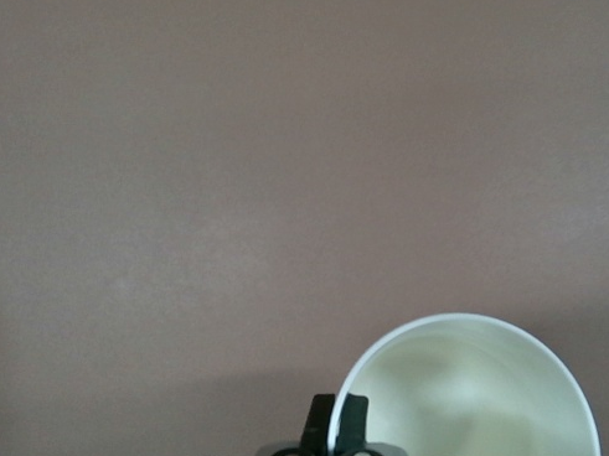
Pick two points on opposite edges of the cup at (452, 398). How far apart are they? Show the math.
Actual size ≈ 7.9 cm
Edge pixels: (352, 368), (600, 444)
Apparent size = √((600 − 352)² + (444 − 368)²) = 259 px
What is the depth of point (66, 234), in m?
0.306
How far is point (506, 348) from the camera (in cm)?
16.9
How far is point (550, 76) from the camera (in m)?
0.327
